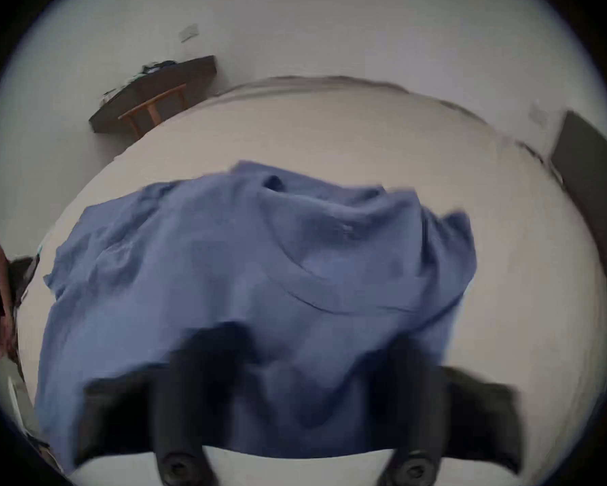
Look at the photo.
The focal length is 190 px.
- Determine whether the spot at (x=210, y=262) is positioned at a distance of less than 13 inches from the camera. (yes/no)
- Yes
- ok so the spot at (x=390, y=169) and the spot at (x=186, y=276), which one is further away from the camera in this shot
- The spot at (x=390, y=169)
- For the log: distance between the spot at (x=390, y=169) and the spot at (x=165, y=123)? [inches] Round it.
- 26 inches
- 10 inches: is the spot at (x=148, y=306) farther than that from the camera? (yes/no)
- No
